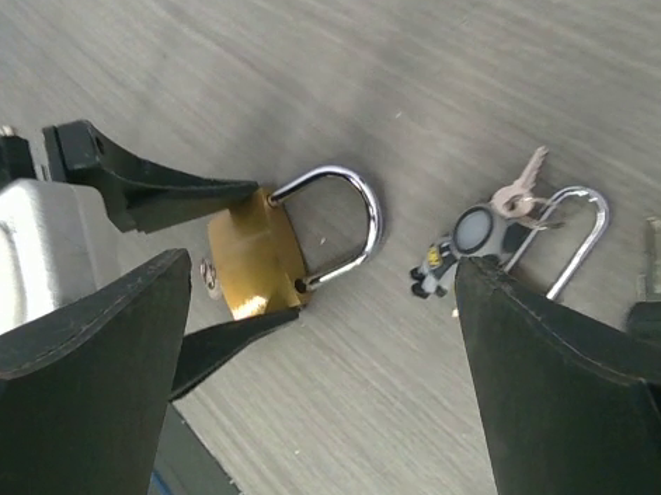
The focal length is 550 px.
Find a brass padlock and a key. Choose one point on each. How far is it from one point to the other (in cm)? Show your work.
Brass padlock: at (258, 265), depth ≈ 29.3 cm
Key: at (657, 321), depth ≈ 20.0 cm
Gap across the image ≈ 15.8 cm
Depth gap = 29.3 − 20.0 = 9.3 cm
Distance = √(gap across the image² + depth gap²) = √(15.8² + 9.3²) = 18.3 cm
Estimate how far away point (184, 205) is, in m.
0.272
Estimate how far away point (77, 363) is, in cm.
8.4
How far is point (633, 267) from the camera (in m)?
0.208
